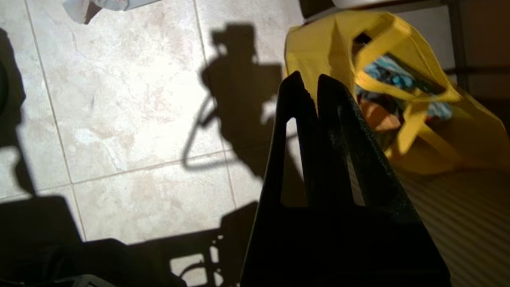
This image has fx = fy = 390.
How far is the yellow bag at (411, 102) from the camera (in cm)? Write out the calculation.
True size: about 34.4 cm
Endpoints: (315, 21), (488, 168)
Size in pixels = sqrt((488 - 315)^2 + (168 - 21)^2) = 227 px
Depth = focal length * true size / size in pixels = 390 * 34.4 / 227 = 59.1 cm
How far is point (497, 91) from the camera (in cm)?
79.9
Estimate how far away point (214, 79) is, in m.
0.80
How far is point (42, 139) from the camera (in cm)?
74.3
